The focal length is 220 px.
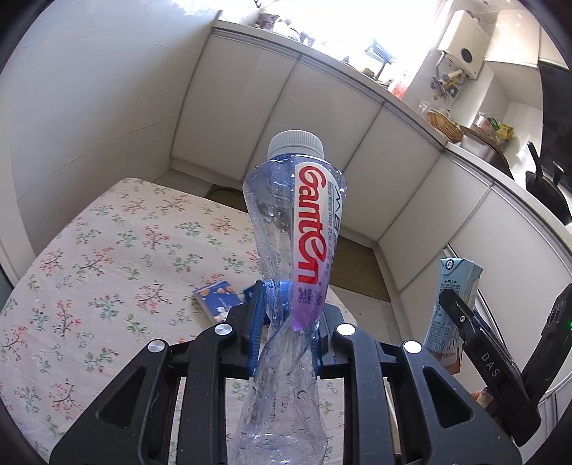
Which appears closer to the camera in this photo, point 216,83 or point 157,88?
point 157,88

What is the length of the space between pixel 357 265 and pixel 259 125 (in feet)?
2.609

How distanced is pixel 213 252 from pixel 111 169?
492mm

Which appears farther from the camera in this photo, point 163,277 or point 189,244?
point 189,244

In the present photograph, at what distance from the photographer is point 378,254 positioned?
45.69 inches

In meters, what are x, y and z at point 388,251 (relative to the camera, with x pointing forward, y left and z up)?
(1.049, -0.527, -0.093)

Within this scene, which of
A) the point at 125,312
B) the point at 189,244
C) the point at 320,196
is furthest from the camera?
the point at 189,244

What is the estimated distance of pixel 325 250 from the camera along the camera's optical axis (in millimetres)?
83

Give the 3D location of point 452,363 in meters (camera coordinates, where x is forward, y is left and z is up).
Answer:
(0.147, -0.172, -0.133)

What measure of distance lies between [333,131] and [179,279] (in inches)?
31.97

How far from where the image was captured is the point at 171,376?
5.7cm

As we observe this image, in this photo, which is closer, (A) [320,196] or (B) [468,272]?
(A) [320,196]

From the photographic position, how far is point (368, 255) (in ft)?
3.817

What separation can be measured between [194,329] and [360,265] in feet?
3.066

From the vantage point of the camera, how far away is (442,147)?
809mm

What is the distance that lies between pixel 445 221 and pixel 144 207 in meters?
1.007

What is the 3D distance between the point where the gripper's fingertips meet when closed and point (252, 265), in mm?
277

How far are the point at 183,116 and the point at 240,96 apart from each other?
274mm

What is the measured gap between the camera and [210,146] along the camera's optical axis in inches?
35.31

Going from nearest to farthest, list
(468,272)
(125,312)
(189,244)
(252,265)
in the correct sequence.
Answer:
(468,272) → (125,312) → (189,244) → (252,265)

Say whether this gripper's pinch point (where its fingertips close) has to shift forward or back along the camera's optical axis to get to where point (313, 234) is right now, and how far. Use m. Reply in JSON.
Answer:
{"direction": "back", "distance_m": 0.049}

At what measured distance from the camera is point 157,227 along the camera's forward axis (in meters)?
0.357

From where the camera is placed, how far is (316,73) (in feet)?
2.280

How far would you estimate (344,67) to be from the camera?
0.659 metres

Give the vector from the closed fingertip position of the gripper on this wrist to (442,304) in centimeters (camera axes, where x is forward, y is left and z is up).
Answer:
(2.4, -14.2, -2.9)

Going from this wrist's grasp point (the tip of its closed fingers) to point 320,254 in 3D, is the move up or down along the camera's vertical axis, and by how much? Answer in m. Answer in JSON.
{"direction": "up", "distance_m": 0.027}

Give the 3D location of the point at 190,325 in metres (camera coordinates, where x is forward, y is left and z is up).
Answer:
(0.269, 0.133, -0.127)
